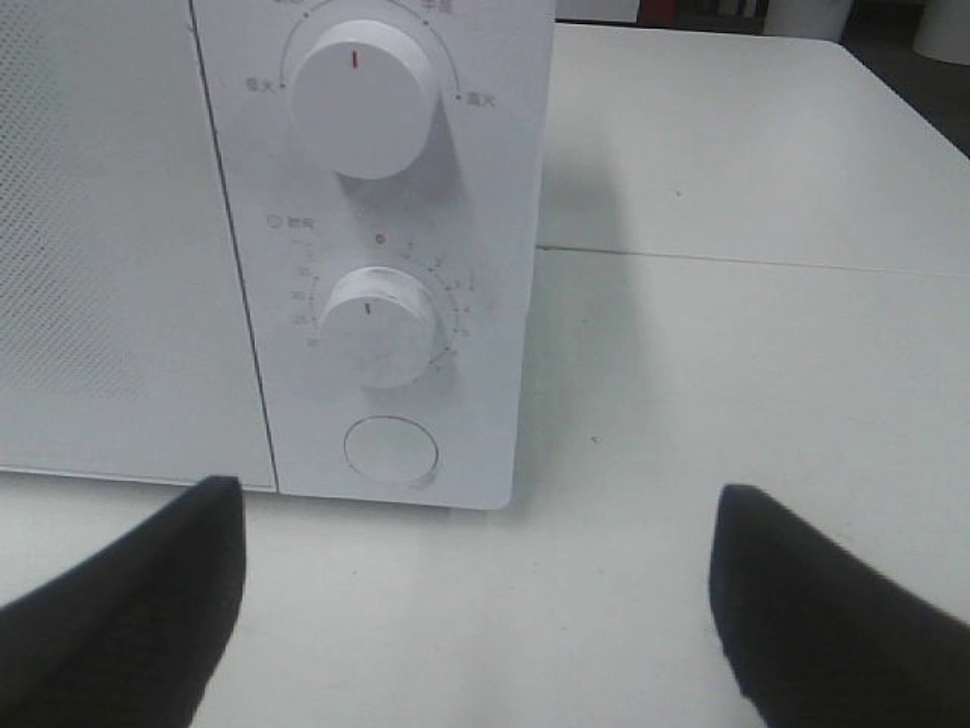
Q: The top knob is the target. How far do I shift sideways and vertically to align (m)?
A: The gripper is lined up with the top knob once it moves 0.029 metres to the left and 0.062 metres up.
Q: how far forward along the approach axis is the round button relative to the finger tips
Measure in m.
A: The forward distance from the fingertips along the gripper's pointing direction to the round button is 0.149 metres.
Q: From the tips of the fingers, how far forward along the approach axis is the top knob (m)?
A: Measured along the approach axis, the fingertips are short of the top knob by 0.102 metres.
